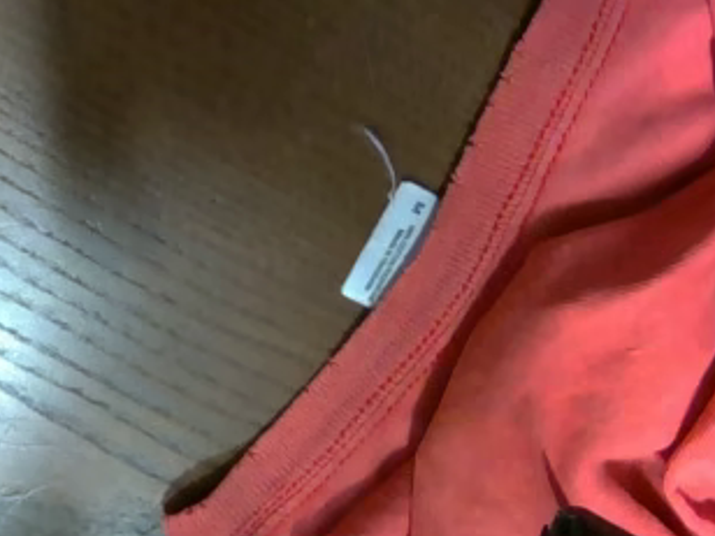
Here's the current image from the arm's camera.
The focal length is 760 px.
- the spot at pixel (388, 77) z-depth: 18 cm
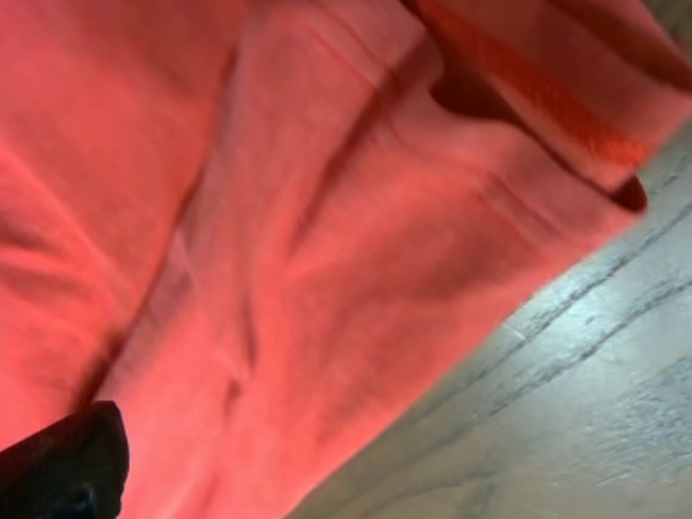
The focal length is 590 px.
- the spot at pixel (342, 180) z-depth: 15 cm
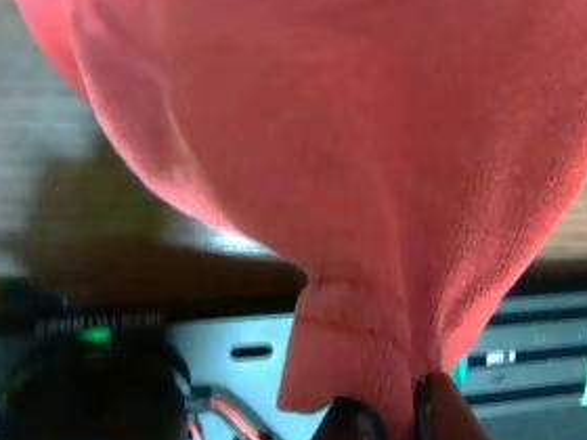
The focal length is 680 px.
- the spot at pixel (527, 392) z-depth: 30 cm
